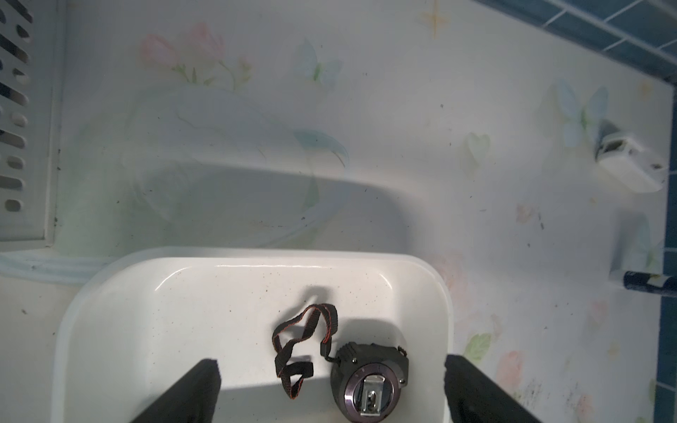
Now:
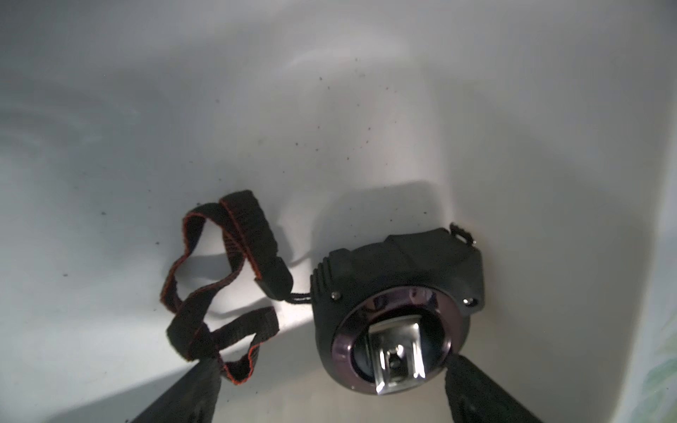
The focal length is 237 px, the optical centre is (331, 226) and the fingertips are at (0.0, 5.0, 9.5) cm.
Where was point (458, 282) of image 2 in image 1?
[399, 370]
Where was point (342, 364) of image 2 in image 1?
[349, 394]
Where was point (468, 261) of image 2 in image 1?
[404, 362]
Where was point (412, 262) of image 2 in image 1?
[384, 355]
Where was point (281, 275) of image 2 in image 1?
[329, 345]
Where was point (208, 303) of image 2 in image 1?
[291, 349]
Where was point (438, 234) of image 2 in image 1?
[392, 349]
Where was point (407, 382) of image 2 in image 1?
[373, 412]
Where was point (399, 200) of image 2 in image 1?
[380, 328]
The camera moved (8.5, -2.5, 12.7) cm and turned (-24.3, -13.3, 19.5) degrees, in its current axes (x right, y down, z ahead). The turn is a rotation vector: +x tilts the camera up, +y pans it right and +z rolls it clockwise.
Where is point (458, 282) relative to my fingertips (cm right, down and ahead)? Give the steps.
Match in image 1: (399, 370)
Lens distortion: small, but non-square pixels can throw off triangulation
Estimated depth ≈ 8.2 cm
Right of the camera = (x - centre x) * depth / focal length = (458 - 331) * 8.2 / 237 = 4.4 cm
Down from the camera = (y - centre y) * depth / focal length = (282 - 226) * 8.2 / 237 = 1.9 cm
From the fingertips = (right, down, depth) - fingertips = (4.4, 1.9, 8.2) - (0.0, 5.0, 9.5) = (4.4, -3.1, -1.3) cm
Between the fingers? no
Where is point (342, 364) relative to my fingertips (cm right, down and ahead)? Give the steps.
Match in image 1: (349, 394)
Lens distortion: small, but non-square pixels can throw off triangulation
Estimated depth ≈ 8.7 cm
Right of the camera ≈ 0.4 cm
Down from the camera ≈ 4.7 cm
From the fingertips = (right, down, depth) - fingertips = (0.4, 4.7, 8.7) - (0.0, 5.0, 9.5) = (0.4, -0.3, -0.8) cm
Between the fingers? yes
